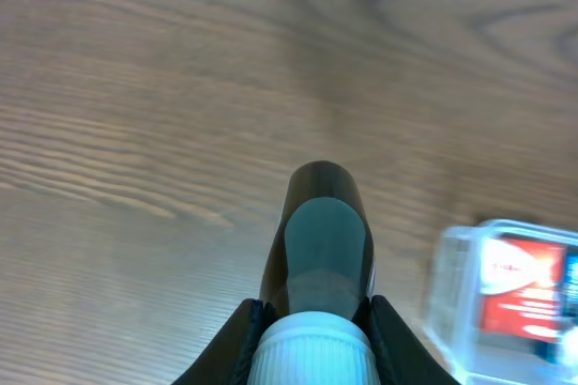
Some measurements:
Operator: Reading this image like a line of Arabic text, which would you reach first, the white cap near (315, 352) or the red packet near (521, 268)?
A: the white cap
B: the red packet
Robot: B
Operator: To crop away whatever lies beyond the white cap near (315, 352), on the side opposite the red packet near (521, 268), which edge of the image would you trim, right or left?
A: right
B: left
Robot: B
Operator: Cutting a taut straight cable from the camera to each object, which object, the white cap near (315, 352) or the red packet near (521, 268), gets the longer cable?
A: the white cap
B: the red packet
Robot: B
